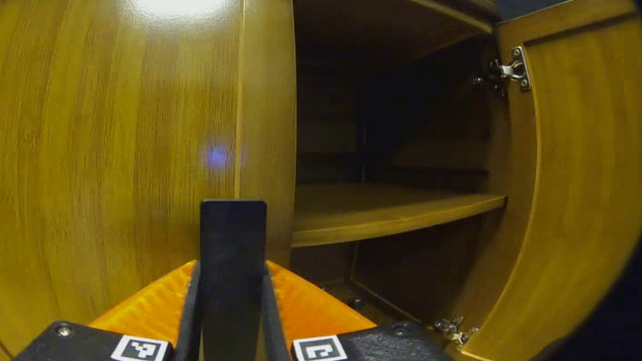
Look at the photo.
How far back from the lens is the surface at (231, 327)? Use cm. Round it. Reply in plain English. The surface at (231, 327) sits 12 cm from the camera.
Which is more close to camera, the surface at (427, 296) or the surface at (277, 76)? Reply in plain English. When the surface at (427, 296) and the surface at (277, 76) are compared by distance to the camera, the closer is the surface at (277, 76).
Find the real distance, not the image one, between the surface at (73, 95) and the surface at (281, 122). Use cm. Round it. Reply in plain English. The real-world distance between the surface at (73, 95) and the surface at (281, 122) is approximately 11 cm.
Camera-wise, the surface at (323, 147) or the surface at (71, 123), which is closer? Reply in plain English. From the camera's viewpoint, the closer of the surface at (323, 147) and the surface at (71, 123) is the surface at (71, 123).
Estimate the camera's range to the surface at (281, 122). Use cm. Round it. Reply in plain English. By my estimate, the surface at (281, 122) is 15 cm from the camera.
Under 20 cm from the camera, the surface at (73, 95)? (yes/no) yes
